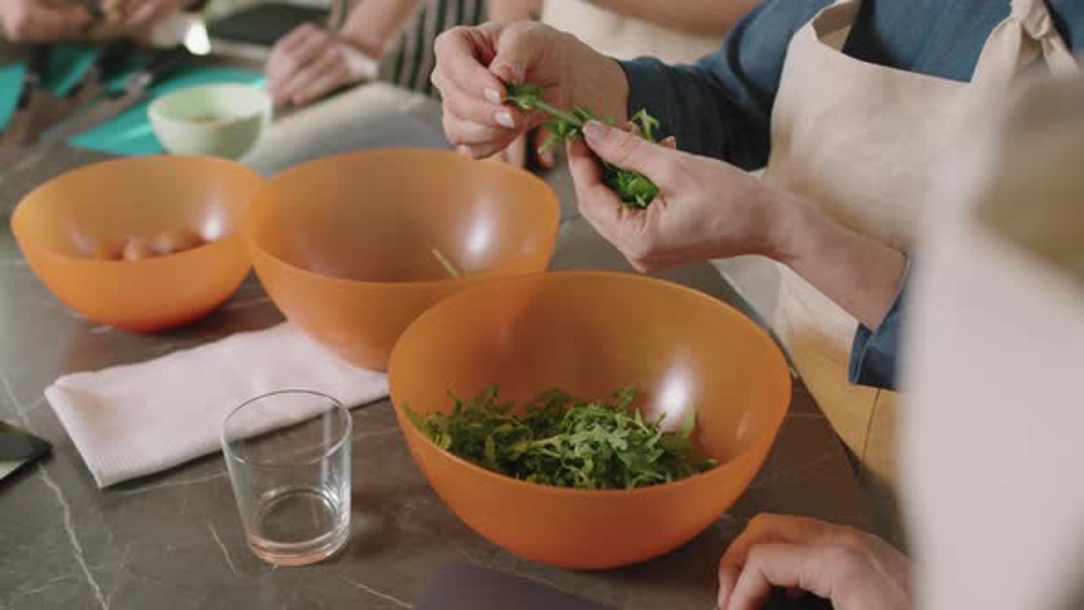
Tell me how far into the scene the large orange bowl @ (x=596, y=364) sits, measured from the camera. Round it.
96 centimeters
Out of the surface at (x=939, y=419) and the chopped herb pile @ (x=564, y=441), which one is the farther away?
the chopped herb pile @ (x=564, y=441)
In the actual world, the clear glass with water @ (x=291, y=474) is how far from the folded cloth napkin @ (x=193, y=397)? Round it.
13 centimeters
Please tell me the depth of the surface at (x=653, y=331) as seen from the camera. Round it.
94 centimeters
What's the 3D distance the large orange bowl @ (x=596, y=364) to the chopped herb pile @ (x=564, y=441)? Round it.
14 centimeters
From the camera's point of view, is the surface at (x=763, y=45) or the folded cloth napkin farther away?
the surface at (x=763, y=45)
